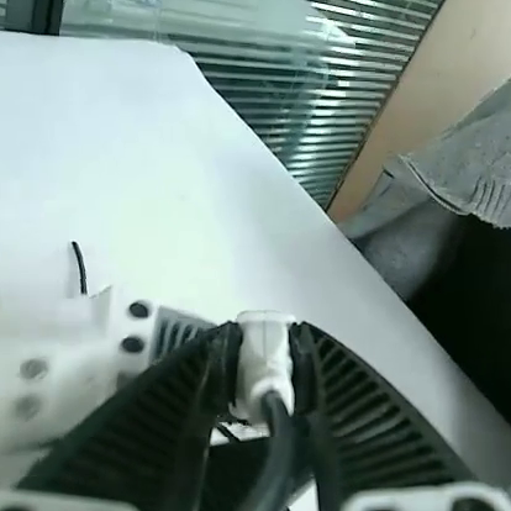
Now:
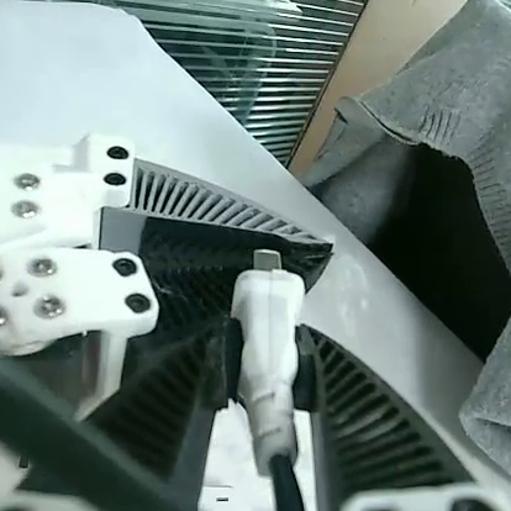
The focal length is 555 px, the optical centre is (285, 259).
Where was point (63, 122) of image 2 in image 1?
[107, 170]
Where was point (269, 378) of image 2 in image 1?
moved
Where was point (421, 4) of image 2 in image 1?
[479, 39]
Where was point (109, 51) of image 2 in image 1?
[158, 94]
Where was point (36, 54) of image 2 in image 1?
[86, 98]
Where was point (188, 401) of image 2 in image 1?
on the gripper
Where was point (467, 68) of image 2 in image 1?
out of view
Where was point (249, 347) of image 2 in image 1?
moved
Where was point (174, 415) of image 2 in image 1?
on the gripper
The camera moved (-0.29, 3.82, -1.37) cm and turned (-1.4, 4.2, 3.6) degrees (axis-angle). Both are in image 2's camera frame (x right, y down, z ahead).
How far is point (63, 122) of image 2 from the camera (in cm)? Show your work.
In image 1: (107, 170)
Lens distortion: small
Corrected for the turn = (107, 170) rotated by (1.4, -4.2, -3.6) degrees = (54, 166)
Disparity in y = 166 - 122 = 44 px
Pixels from centre = 166 - 259 = -93 px
Depth = (focal length · move down - pixels from centre · move ahead) / disparity = (555 · 3.82 - (-93) · (-1.37)) / 44 = (2120.1 - 127.41) / 44 = 1992.69 / 44 = 45.3 cm
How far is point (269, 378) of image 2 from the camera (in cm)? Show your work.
In image 1: it moved, so can't triangulate
Estimated depth ≈ 11.6 cm
